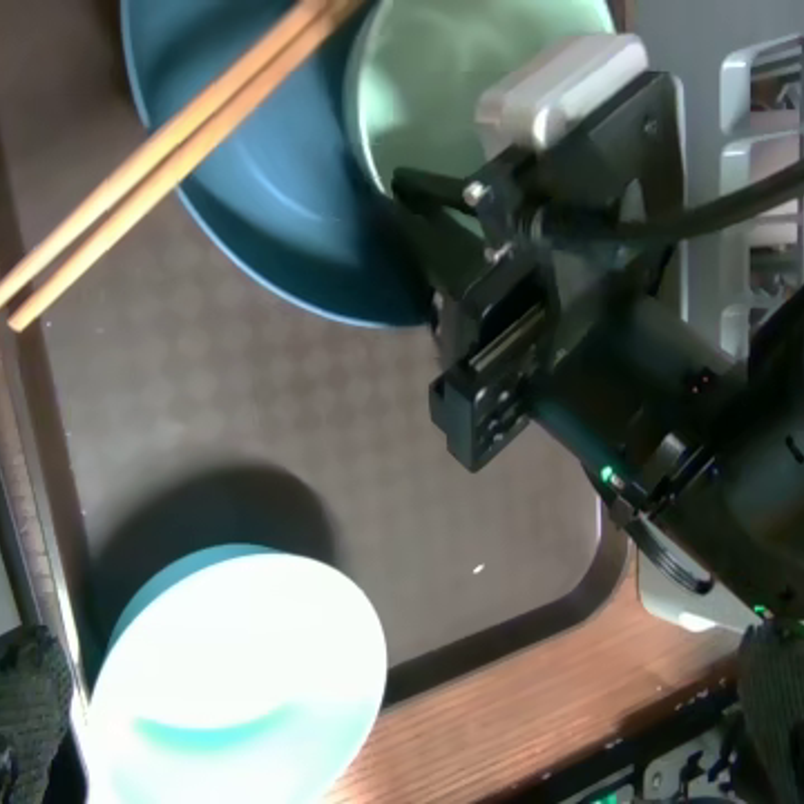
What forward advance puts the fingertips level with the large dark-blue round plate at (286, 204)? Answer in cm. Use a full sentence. Counting only the direction the gripper points, the large dark-blue round plate at (286, 204) is ahead of the jaw tips by 24.3 centimetres.
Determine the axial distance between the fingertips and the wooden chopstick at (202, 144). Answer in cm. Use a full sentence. Measured along the approach axis, the fingertips are short of the wooden chopstick at (202, 144) by 17.5 centimetres.
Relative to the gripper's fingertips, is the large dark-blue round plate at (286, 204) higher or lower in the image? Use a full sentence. The large dark-blue round plate at (286, 204) is higher in the image.
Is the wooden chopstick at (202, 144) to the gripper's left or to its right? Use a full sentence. With the gripper as reference, the wooden chopstick at (202, 144) sits to the left.
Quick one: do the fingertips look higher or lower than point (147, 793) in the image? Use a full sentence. The fingertips are higher in the image.
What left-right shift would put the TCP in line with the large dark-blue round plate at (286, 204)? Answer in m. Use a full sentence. The off-center distance of the large dark-blue round plate at (286, 204) from the gripper centerline is 0.047 metres left.
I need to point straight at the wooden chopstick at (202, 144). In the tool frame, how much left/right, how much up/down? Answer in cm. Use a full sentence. Aligning the claw with the wooden chopstick at (202, 144) in the gripper's own frame takes 6.3 centimetres left and 4.5 centimetres up.
